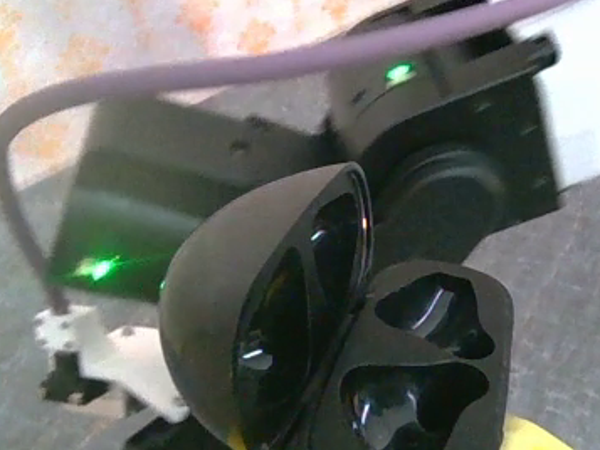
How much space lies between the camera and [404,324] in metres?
0.089

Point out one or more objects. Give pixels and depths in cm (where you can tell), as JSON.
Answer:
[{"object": "charging case", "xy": [410, 398], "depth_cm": 7.6}, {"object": "purple cable", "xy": [184, 81]}]

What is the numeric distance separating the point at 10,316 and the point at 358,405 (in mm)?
577

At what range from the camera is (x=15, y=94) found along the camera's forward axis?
2.262 ft

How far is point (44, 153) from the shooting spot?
735 millimetres

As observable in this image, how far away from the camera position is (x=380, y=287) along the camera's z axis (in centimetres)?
9.1

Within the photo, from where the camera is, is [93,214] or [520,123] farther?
[93,214]

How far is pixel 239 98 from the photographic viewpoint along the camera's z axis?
814 mm

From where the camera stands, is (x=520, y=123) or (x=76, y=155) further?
(x=76, y=155)

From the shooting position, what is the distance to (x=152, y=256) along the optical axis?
0.727 ft

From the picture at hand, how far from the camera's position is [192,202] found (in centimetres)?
21.5

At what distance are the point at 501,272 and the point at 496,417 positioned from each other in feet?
1.697

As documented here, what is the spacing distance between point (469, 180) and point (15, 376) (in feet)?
1.534

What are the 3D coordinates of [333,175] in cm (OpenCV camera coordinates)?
(0.4, -0.6, 8.4)

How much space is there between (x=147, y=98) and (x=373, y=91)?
0.076 meters

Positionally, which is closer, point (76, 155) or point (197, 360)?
point (197, 360)

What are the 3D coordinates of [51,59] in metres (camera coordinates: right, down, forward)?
(-0.247, -0.166, 0.695)

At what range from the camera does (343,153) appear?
216 millimetres
